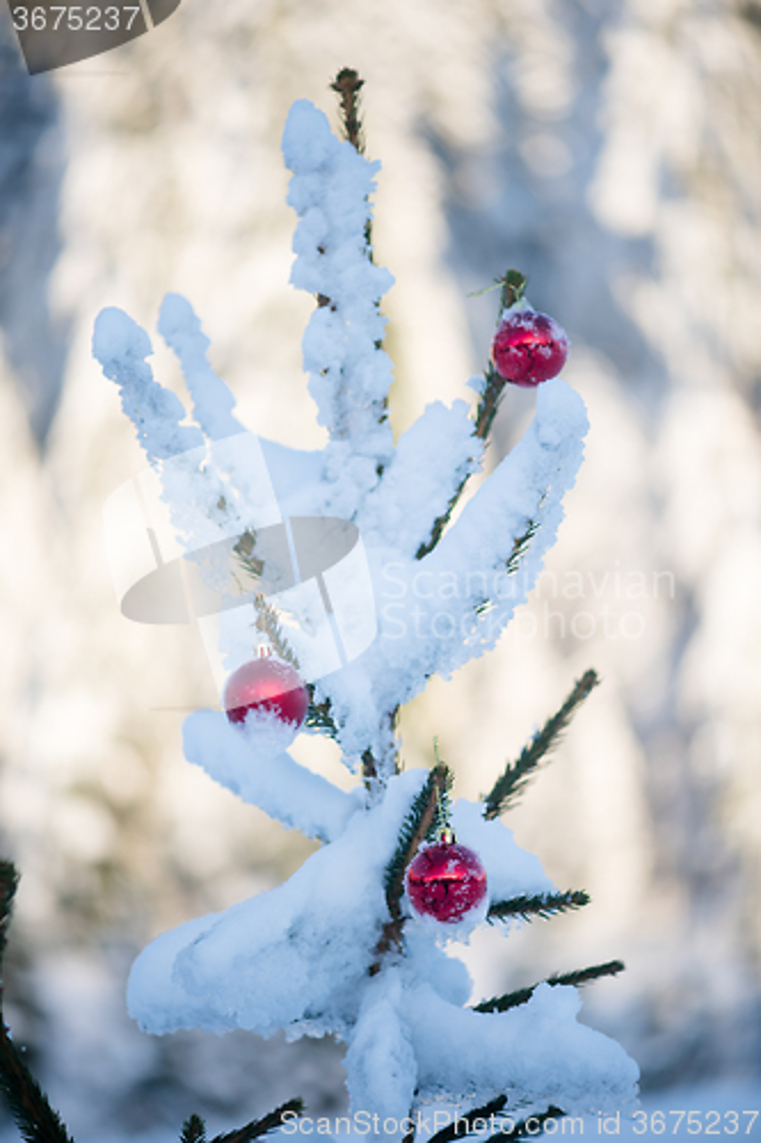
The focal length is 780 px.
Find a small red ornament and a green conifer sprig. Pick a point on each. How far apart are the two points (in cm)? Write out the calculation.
Small red ornament: pixel (446, 881), depth ≈ 51.5 cm
Green conifer sprig: pixel (483, 405), depth ≈ 64.9 cm
Difference in the image plane ≈ 34.5 cm
Depth difference = 64.9 − 51.5 = 13.4 cm
Straight-line distance = √(difference in the image plane² + depth difference²) = √(34.5² + 13.4²) = 37.0 cm
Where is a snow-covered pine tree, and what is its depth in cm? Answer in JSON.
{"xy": [359, 684], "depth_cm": 57.8}
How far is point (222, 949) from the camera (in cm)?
50.0
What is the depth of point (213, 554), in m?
0.544
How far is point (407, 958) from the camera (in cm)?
62.7
